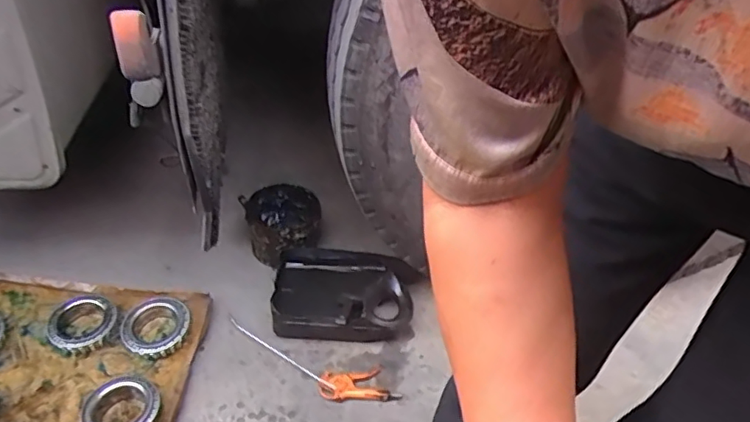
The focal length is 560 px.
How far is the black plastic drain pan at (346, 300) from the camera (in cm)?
123.2
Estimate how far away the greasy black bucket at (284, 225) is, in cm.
135.8
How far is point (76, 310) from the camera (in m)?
1.17
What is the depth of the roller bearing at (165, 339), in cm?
119.9
